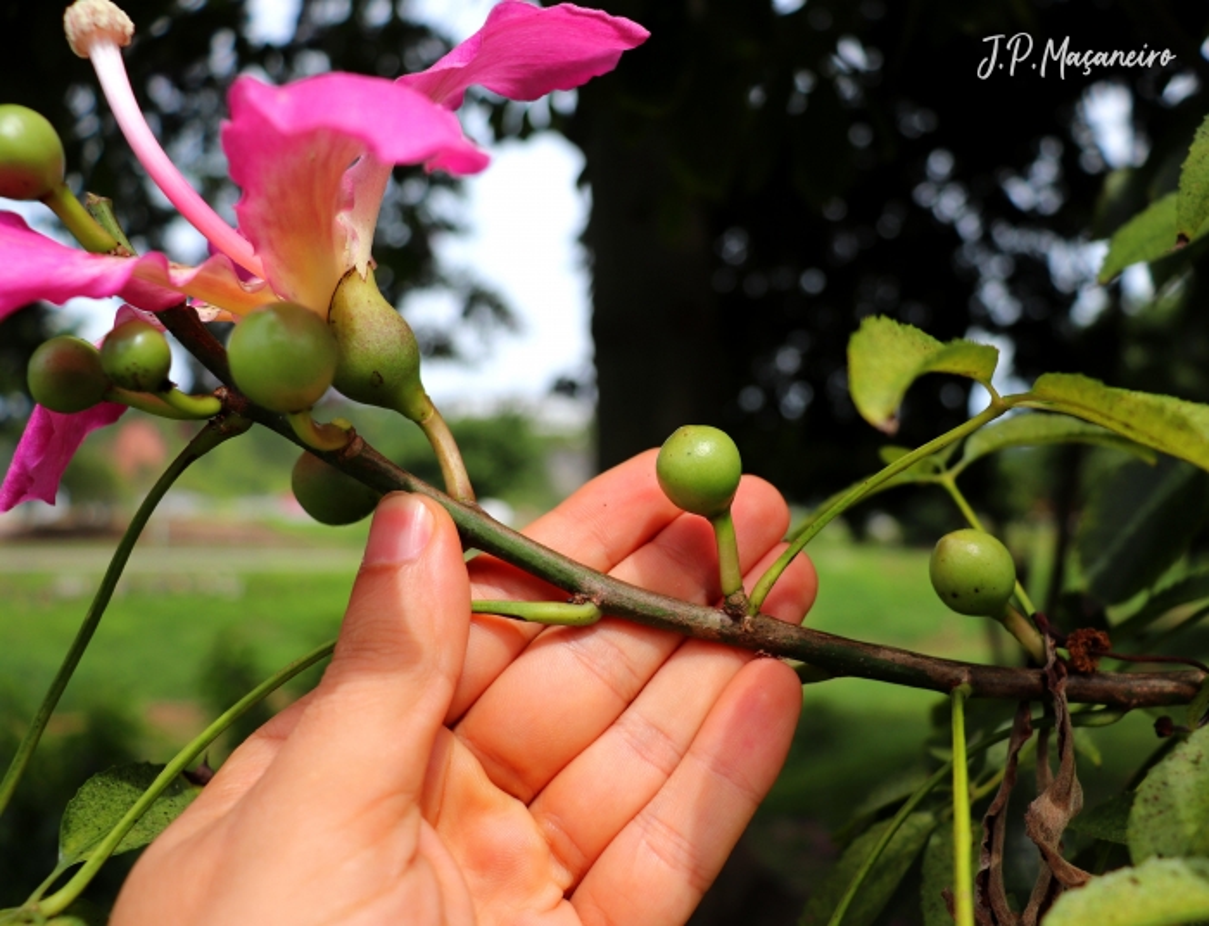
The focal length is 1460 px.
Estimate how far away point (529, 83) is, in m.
0.304
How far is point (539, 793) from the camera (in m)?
0.358
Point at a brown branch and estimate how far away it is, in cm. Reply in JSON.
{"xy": [677, 610], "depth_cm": 31.2}
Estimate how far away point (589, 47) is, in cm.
29.8
